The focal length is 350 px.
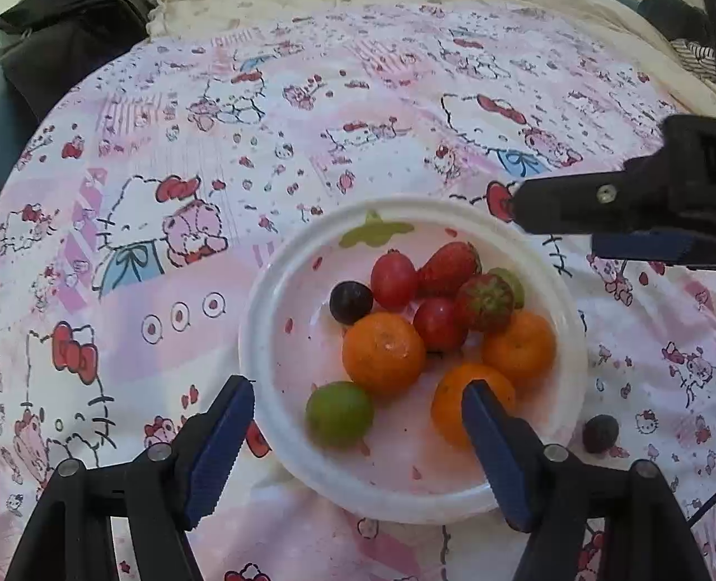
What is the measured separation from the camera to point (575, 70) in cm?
40.1

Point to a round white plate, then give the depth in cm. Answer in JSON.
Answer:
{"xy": [265, 338], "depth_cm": 18.1}

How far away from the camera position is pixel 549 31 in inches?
20.40

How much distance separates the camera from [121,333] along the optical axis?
17.5 centimetres

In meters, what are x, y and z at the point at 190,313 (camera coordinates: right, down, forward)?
(-0.100, 0.014, 0.190)

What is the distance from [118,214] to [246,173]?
4.55 inches

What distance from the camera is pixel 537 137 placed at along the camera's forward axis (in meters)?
0.28

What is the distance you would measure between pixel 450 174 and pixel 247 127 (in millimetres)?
195

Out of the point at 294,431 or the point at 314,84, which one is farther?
the point at 314,84

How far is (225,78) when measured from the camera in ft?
1.18

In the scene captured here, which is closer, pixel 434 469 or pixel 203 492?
pixel 203 492

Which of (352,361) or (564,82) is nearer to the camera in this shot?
(352,361)

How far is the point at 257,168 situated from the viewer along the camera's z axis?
0.26m

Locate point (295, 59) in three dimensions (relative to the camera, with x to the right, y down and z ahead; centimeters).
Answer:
(-8.1, -30.4, 37.5)

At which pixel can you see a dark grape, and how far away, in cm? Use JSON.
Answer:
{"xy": [351, 301], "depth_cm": 19.2}

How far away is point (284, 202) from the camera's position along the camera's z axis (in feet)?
0.77

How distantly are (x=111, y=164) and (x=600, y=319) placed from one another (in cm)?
43.6

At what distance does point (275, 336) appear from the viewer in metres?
0.19

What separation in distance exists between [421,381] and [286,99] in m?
0.31
